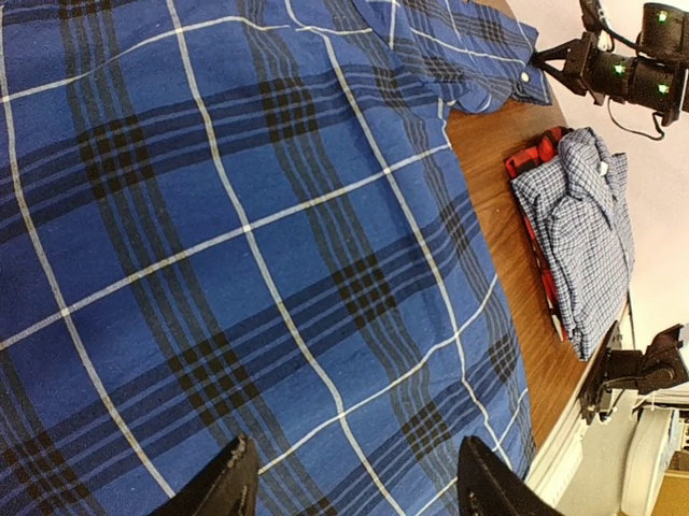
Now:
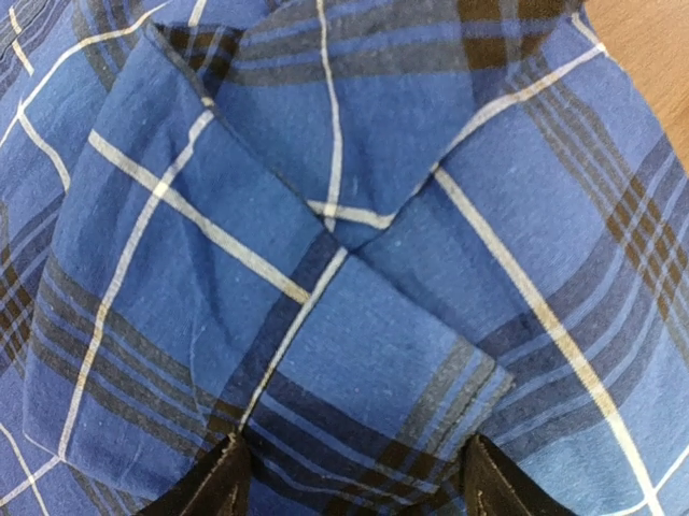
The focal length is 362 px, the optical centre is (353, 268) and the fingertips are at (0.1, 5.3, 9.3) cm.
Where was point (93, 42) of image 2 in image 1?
[244, 21]
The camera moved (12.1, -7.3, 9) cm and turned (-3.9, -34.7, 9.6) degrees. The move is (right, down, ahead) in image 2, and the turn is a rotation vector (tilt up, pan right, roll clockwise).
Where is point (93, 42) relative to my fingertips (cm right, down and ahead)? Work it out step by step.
In image 1: (244, 21)
Lens distortion: too large to triangulate
Depth by eye ≈ 9.1 cm
Right of the camera ≈ -9.5 cm
Down from the camera ≈ -8.3 cm
From the fingertips = (right, down, depth) − fingertips = (-9.5, -8.3, 9.1) − (0.1, 5.3, 9.3) = (-9.6, -13.6, -0.2) cm
If I closed now, would that point be between the fingertips? no
